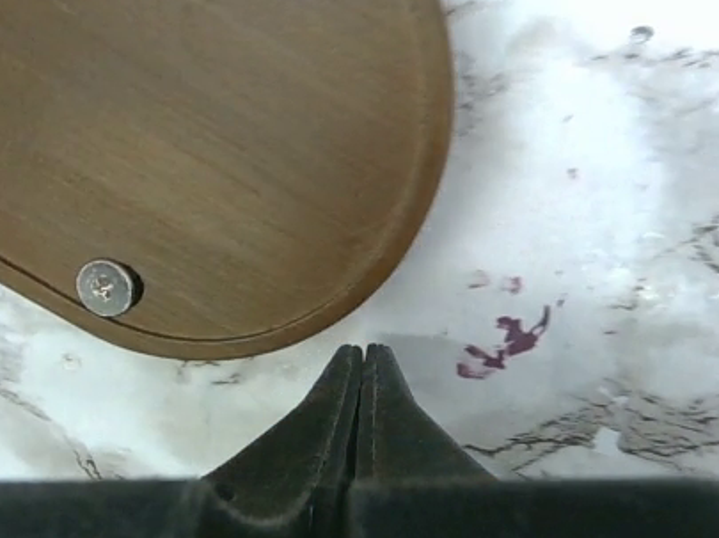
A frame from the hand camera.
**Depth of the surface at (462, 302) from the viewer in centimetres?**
15.6 cm

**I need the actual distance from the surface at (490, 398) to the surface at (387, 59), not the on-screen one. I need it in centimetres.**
8.3 cm

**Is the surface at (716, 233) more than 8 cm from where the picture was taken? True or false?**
True

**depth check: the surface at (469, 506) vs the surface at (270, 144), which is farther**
The surface at (270, 144)

